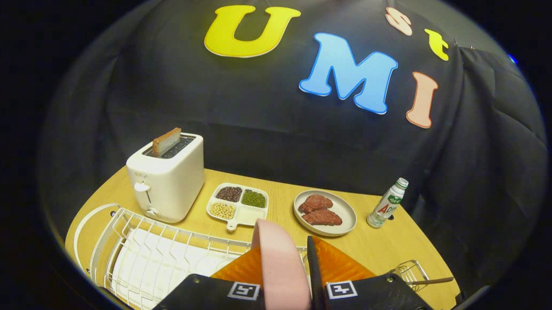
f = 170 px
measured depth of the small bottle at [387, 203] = 16.0 in
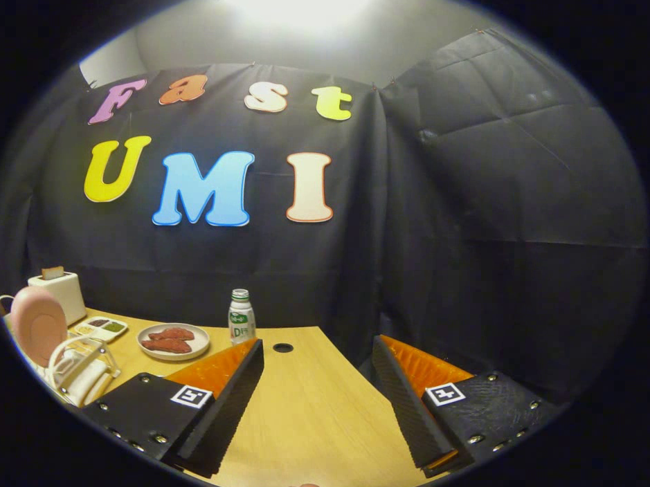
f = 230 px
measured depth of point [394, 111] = 32.5 in
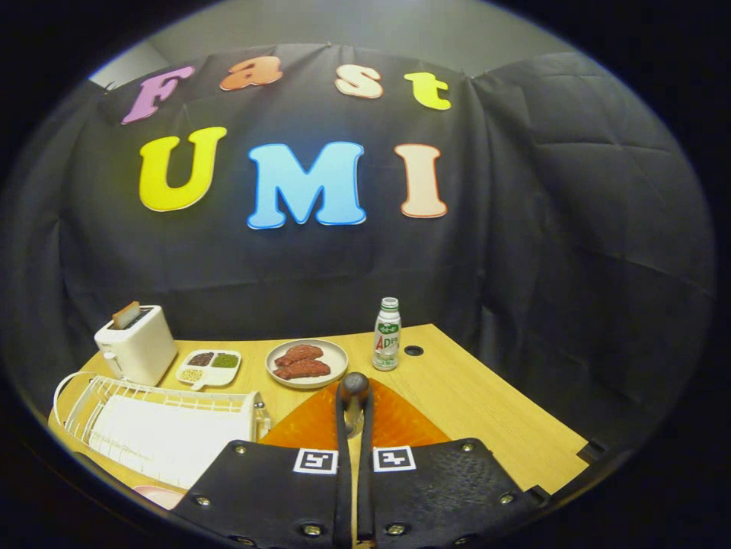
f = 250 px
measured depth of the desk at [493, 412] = 14.1 in
